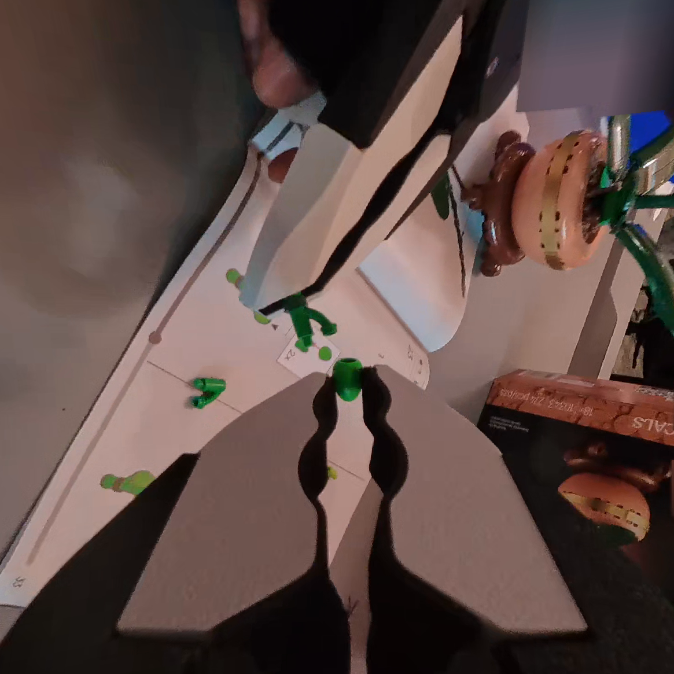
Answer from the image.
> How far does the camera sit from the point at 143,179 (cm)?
17.9 cm.
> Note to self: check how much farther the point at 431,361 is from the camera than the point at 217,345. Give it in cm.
12.6 cm.
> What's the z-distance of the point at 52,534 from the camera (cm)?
16.2 cm.
